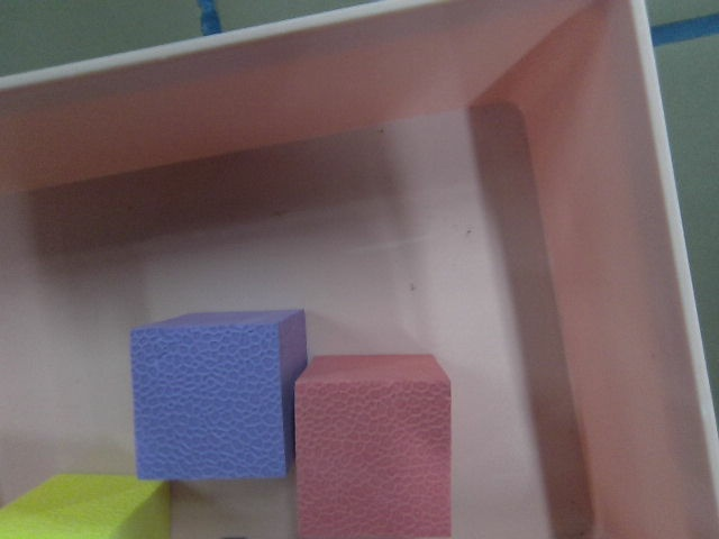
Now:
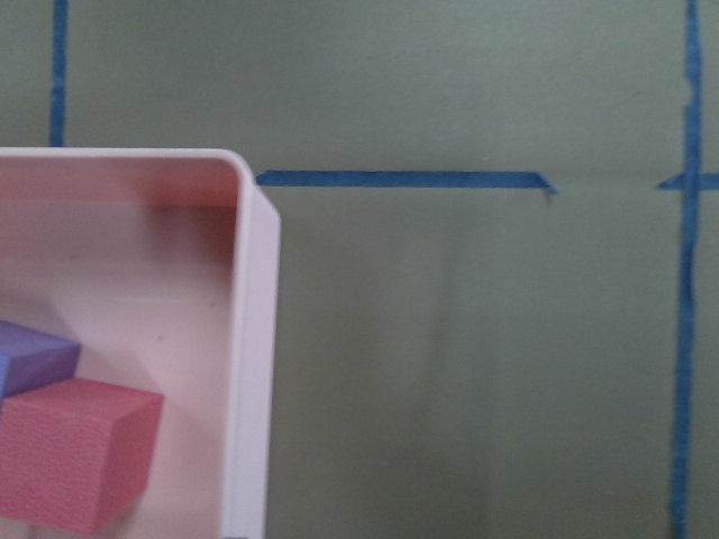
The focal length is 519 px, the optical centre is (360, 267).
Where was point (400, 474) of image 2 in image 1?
out of view
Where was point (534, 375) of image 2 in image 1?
out of view
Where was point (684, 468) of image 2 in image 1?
out of view
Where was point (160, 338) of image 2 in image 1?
[411, 287]
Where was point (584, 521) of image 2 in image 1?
out of view
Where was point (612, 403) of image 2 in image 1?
out of view
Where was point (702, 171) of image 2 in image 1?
out of view
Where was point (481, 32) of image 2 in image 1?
out of view
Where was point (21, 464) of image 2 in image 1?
[338, 462]
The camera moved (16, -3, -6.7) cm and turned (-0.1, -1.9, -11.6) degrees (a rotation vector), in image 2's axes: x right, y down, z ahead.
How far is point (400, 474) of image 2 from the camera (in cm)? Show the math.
Match in image 1: out of view, so can't triangulate
Depth by eye ~ 32.1 cm
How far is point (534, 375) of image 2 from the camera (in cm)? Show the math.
Match in image 1: out of view, so can't triangulate
Depth by eye ~ 31.7 cm
